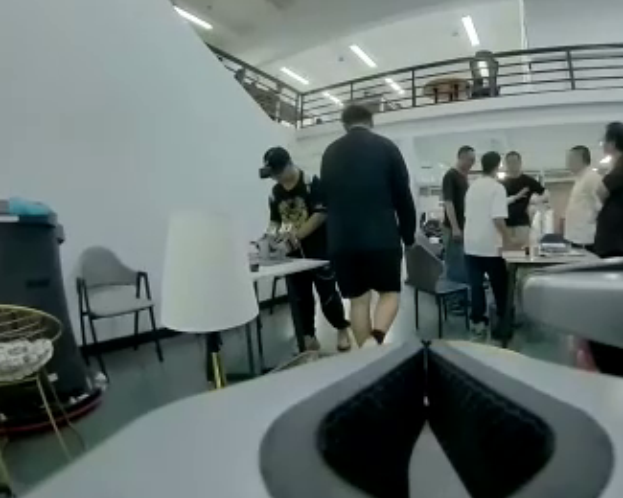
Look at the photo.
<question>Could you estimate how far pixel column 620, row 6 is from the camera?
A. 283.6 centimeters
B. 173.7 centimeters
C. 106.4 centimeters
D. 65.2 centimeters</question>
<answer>B. 173.7 centimeters</answer>
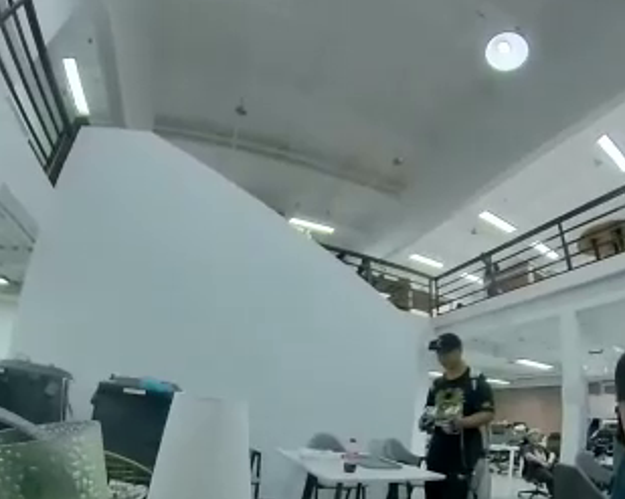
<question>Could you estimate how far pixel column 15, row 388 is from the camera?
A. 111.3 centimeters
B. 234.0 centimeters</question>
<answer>A. 111.3 centimeters</answer>
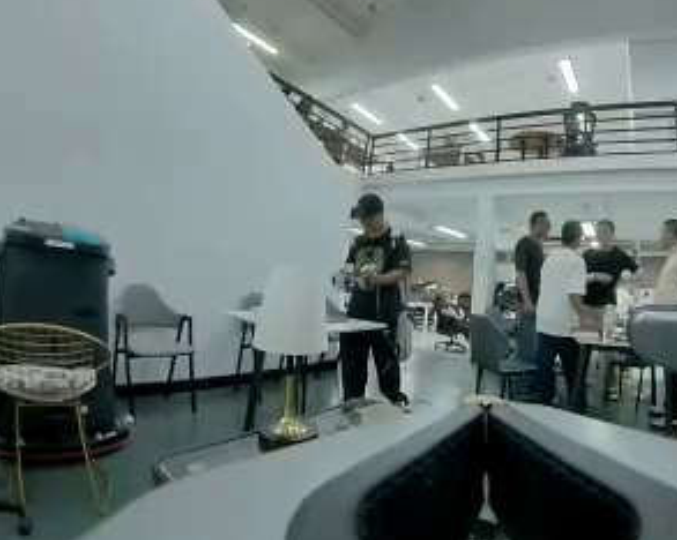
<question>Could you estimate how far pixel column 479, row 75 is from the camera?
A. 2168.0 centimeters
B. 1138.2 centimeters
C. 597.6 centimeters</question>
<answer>C. 597.6 centimeters</answer>
